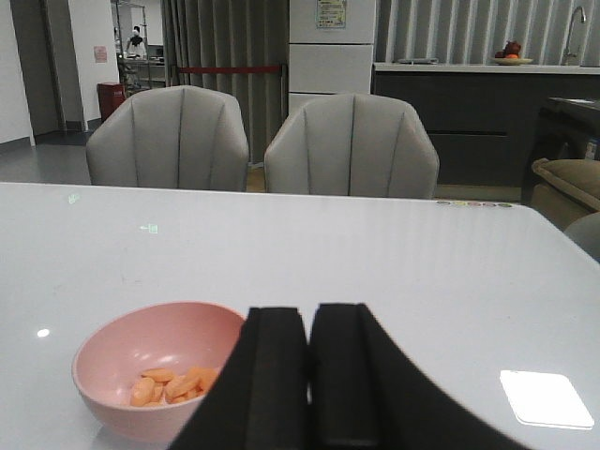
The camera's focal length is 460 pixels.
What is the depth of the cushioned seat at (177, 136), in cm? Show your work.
Physical size ≈ 43.9 cm
Edge pixels: (94, 133), (245, 140)
Size in pixels = sqrt((245 - 94)^2 + (140 - 133)^2) = 151 px
Depth = focal length * physical size / size in pixels = 460 * 43.9 / 151 = 133.7 cm
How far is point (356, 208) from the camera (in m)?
0.858
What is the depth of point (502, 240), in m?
0.723
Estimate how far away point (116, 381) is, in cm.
37.6
